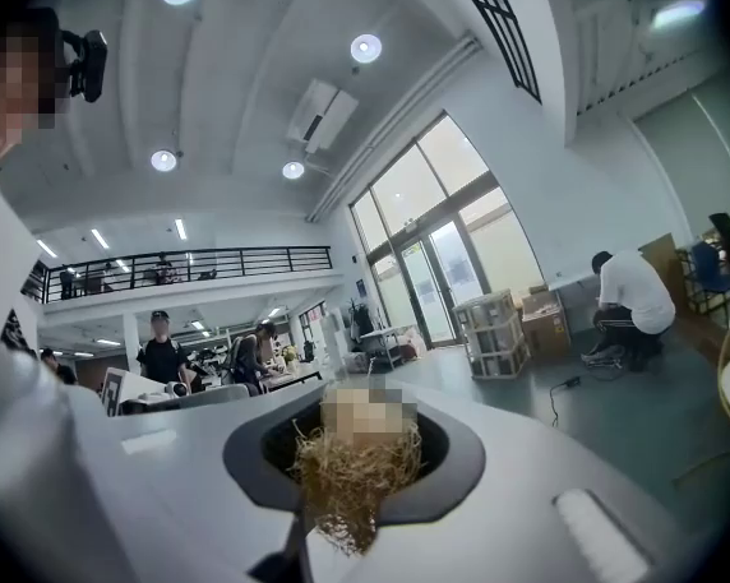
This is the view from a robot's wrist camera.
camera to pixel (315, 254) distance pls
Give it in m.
5.756 m.
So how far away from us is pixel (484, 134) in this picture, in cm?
245.4 cm.
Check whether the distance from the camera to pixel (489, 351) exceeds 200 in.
No.
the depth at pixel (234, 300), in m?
4.056 m.
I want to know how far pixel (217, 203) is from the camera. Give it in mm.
4011 mm.
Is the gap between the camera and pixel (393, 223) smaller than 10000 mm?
Yes.
